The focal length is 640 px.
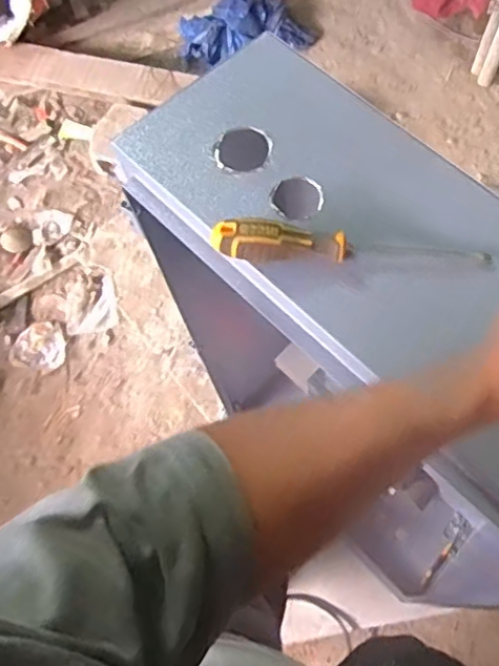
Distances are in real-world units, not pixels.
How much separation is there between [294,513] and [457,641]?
1194 mm

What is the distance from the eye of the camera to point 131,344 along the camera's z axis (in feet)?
5.468

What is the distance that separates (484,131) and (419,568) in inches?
47.14

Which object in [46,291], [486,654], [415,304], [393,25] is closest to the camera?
[415,304]

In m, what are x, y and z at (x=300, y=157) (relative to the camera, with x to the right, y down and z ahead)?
(0.048, -0.162, 0.567)

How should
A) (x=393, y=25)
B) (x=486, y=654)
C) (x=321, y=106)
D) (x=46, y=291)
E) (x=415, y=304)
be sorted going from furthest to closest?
(x=393, y=25) → (x=46, y=291) → (x=486, y=654) → (x=321, y=106) → (x=415, y=304)

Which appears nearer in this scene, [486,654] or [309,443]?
[309,443]

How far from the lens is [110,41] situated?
2.045m

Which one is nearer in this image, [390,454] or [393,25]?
[390,454]

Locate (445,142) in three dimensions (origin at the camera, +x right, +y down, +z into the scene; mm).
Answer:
(581, -564, 1763)

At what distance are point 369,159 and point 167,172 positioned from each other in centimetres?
18.4

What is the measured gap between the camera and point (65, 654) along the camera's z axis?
282mm

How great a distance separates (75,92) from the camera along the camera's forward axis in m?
1.947

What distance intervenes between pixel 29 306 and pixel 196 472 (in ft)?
4.862

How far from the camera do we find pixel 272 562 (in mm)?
355

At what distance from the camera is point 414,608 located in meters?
1.334

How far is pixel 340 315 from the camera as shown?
52.7 cm

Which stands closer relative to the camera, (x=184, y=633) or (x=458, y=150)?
(x=184, y=633)

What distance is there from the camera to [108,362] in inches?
65.65

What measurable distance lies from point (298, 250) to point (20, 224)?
1.486 metres

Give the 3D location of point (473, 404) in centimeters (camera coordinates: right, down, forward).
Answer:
(13.0, 4.1, 36.2)

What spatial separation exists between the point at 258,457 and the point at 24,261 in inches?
61.37

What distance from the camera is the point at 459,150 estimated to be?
1748 millimetres
